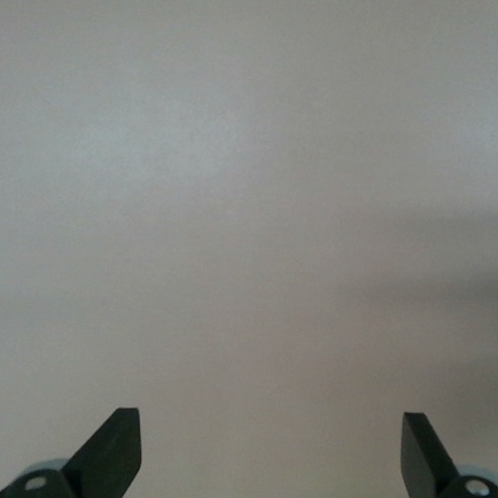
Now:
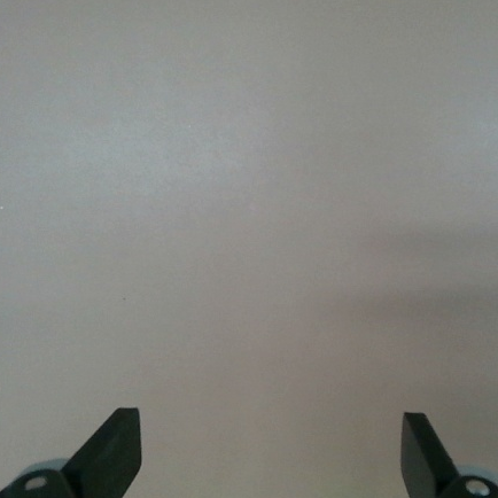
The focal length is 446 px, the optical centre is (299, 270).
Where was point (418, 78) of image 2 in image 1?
[400, 83]
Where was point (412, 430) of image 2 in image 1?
on the gripper
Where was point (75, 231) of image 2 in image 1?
[61, 237]
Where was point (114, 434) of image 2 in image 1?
on the gripper
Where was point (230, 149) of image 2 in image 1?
[212, 156]
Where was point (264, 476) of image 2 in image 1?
[250, 476]
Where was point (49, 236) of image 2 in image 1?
[36, 242]
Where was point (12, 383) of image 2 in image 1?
[3, 385]
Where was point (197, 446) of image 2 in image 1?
[185, 447]
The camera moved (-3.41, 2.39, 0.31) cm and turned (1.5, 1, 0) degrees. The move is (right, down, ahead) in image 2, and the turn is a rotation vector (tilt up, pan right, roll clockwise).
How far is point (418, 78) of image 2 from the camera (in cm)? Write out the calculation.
Same point in image 1: (400, 83)
Lens distortion: small
With the camera's turn undone = (400, 83) rotated by (-1.5, -1, 0) degrees = (391, 97)
Parallax in x = 391 - 418 = -27 px
Pixels from centre = 391 - 299 = 92 px
Depth = (focal length × move right - pixels from centre × move ahead) / parallax = (446 × (-3.41) - 92 × 0.31) / (-27) = (-1520.86 - 28.52) / (-27) = -1549.38 / (-27) = 57.4 cm
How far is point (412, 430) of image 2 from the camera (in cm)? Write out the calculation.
Same point in image 1: it moves with the camera, so can't triangulate
Estimated depth ≈ 13.8 cm
